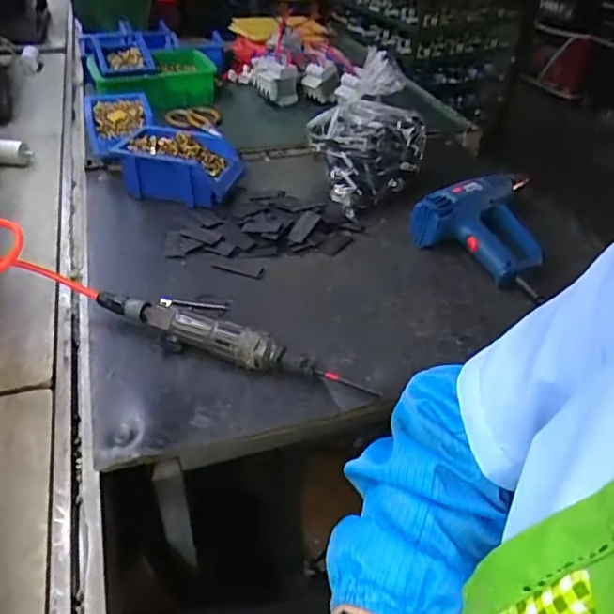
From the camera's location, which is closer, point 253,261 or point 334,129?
point 253,261

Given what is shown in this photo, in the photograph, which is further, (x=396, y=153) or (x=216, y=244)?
(x=396, y=153)

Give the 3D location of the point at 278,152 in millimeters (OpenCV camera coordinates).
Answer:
(-53, -286, 1044)

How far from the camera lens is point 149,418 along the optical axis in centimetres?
55.3

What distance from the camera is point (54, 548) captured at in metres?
0.461

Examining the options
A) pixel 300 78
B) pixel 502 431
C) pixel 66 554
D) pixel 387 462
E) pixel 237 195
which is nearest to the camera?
pixel 502 431

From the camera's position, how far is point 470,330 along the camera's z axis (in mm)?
664

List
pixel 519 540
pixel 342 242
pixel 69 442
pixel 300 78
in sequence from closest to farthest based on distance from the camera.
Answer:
pixel 519 540, pixel 69 442, pixel 342 242, pixel 300 78

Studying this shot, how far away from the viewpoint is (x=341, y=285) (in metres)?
0.744

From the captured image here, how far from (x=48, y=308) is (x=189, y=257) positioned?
189 millimetres

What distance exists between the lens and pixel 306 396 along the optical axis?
1.906 ft

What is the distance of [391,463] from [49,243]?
646 millimetres

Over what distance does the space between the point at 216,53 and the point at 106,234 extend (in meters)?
0.647

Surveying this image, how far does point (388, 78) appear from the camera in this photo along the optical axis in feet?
2.937

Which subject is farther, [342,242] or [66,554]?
[342,242]

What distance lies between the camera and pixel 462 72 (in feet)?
7.572

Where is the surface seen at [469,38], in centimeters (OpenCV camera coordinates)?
(67.4, -111.3, 233.2)

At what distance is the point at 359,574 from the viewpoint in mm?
315

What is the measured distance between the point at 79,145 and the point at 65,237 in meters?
0.287

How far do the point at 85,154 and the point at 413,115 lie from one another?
554mm

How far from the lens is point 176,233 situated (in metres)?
0.807

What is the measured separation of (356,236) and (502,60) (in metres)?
1.953

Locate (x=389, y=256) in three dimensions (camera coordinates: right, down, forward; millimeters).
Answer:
(118, -72, 807)
